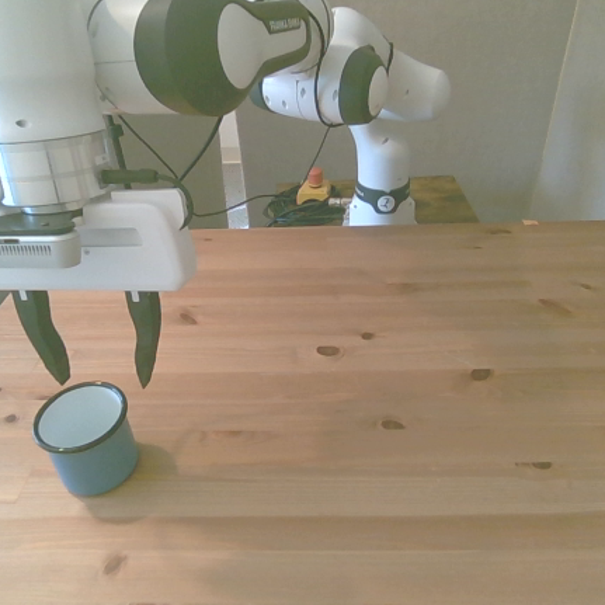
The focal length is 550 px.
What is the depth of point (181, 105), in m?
0.413
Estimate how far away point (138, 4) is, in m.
0.397
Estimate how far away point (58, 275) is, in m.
0.438
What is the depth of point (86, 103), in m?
0.398
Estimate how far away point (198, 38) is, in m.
0.381
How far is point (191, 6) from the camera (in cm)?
38.0
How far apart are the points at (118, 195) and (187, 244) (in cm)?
6.4
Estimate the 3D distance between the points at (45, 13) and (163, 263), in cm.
18.5
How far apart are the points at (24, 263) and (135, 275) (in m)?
0.095
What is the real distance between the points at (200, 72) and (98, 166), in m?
0.104
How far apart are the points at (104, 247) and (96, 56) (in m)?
0.146
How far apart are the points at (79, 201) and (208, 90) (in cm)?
12.8
